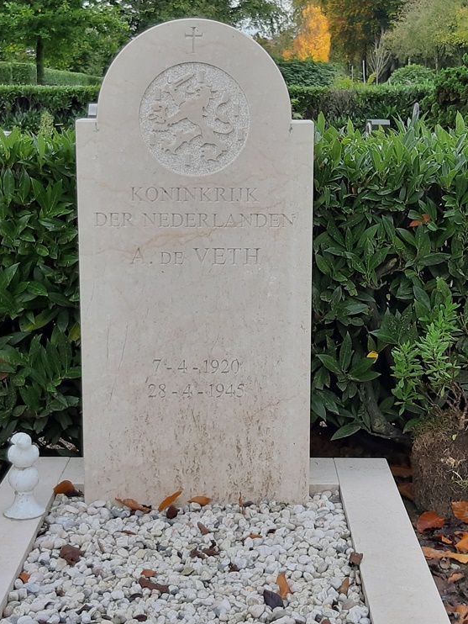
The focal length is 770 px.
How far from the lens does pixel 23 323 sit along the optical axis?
3.58m

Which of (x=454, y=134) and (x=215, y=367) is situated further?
(x=454, y=134)

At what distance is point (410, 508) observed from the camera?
3.64 metres

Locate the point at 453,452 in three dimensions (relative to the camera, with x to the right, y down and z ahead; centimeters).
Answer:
(98, 63, 343)

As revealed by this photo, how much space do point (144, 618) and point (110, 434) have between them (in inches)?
36.8

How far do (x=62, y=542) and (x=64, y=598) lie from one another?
38cm

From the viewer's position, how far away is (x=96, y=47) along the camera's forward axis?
90.8ft

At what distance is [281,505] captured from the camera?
332 centimetres

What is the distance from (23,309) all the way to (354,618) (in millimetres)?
2016

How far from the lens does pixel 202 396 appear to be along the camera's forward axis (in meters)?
3.26

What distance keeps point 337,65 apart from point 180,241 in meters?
37.0

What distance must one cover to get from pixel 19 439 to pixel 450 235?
2.10m

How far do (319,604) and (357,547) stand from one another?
1.20 ft

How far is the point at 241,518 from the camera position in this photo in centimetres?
321

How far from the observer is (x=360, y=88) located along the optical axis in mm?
18929

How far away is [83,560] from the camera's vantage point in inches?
112

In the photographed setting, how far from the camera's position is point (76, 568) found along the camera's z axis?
2791mm

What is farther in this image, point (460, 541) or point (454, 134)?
point (454, 134)

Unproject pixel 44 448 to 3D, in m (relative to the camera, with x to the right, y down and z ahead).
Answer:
(-0.96, 0.69, 3.86)

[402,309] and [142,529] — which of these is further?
[402,309]

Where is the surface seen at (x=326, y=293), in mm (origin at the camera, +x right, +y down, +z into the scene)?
(434, -85, 3595)
